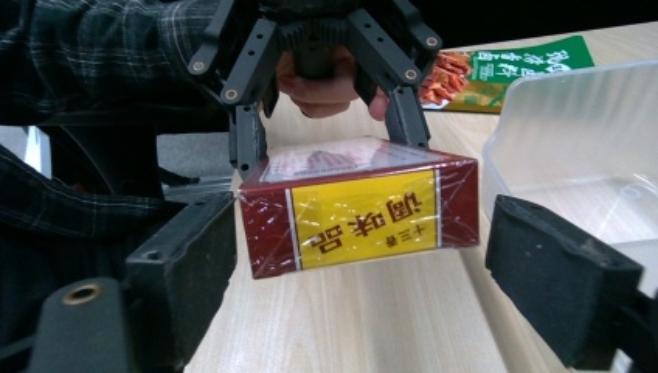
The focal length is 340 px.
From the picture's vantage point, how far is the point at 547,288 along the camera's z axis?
73mm

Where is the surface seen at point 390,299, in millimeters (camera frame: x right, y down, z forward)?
(39, 72, 215)

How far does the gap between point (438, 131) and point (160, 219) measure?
1.095 feet

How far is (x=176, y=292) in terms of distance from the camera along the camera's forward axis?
63 millimetres

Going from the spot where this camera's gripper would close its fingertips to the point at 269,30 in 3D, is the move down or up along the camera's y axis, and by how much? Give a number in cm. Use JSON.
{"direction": "up", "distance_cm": 7.9}

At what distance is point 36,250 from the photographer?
298mm

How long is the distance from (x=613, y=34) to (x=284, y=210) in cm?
59.1

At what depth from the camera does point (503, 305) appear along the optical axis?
20.2 cm

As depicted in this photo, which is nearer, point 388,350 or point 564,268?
point 564,268

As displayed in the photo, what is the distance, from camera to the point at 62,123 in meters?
0.363

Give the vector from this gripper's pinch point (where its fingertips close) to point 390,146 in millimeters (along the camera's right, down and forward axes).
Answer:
(16, -22, 22)

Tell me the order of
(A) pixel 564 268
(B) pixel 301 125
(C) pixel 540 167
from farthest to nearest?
(B) pixel 301 125 → (C) pixel 540 167 → (A) pixel 564 268

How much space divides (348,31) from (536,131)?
0.159m

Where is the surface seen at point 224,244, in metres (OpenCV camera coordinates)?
(-0.027, 0.015, 0.086)

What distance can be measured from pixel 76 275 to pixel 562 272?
0.371 m

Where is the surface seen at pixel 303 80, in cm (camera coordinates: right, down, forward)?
(-1.6, -6.7, 21.2)

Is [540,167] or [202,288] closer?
[202,288]

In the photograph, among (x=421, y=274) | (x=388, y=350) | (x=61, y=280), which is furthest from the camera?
(x=61, y=280)

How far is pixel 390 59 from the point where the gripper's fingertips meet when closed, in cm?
7.8

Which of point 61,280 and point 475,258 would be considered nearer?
point 475,258

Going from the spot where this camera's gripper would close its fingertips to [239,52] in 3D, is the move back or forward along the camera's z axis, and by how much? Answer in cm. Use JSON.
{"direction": "forward", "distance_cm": 5.6}

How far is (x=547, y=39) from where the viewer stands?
18.28 inches

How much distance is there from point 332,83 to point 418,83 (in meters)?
0.075

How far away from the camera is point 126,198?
15.34 inches

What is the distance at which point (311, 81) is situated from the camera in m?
0.212

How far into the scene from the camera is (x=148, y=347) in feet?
0.208

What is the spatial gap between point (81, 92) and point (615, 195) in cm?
45.8
